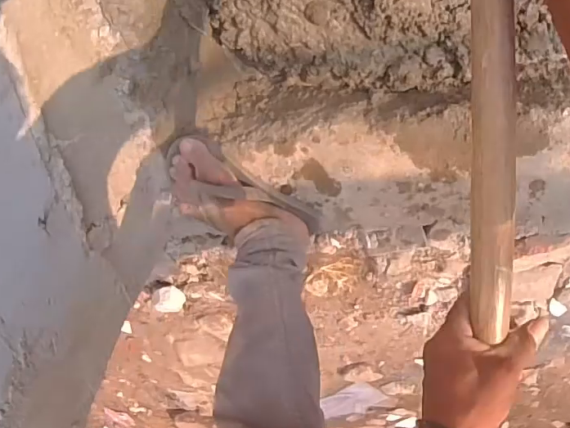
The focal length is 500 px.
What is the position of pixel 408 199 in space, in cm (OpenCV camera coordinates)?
(17.7, -2.1, 70.8)

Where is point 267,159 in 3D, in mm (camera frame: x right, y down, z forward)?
(-26, -76, 706)

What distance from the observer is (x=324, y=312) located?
3.694ft

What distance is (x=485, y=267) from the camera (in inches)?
12.95

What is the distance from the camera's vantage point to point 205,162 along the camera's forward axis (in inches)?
27.38

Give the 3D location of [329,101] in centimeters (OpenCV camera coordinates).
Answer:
(5.8, -15.8, 69.7)

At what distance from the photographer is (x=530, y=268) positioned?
902 mm

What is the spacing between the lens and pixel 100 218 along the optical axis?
645 mm

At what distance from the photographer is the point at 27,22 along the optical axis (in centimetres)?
47.8

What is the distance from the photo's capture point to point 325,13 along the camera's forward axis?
0.64 m

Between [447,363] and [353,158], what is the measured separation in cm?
38.5

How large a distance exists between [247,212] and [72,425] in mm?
360

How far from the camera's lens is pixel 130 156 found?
27.62 inches

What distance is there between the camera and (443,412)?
1.056 feet
